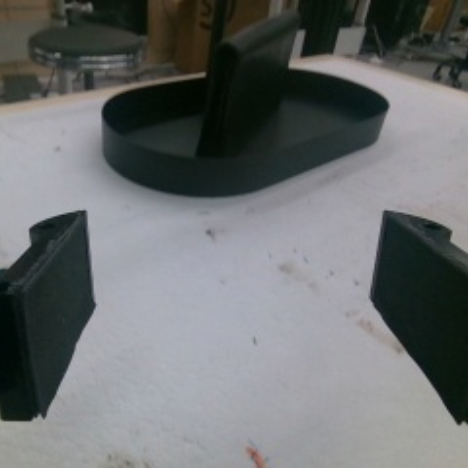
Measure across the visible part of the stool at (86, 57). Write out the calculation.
Real size ≈ 26.0 cm
Endpoints: (38, 62), (139, 53)
Size in the image = √((139 − 38)² + (62 − 53)²) = 101 px
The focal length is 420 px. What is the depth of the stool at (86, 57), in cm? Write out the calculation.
Distance from the camera = focal length × real size ÷ size in the image = 420 × 26.0 ÷ 101 = 108.1 cm
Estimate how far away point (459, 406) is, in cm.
7.6
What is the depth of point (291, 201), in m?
0.297
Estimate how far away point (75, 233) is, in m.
0.091
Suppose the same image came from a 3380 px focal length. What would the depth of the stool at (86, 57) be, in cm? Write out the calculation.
Distance from the camera = focal length × real size ÷ size in the image = 3380 × 26.0 ÷ 101 = 870.1 cm
